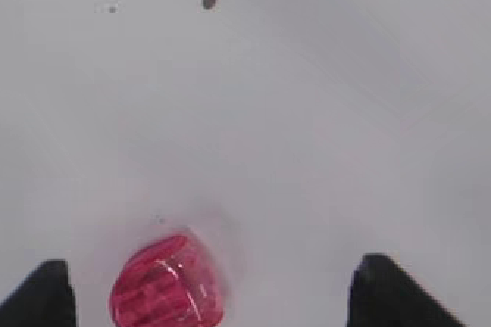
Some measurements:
end effector tip to the red sharpener distance (cm) = 16.1
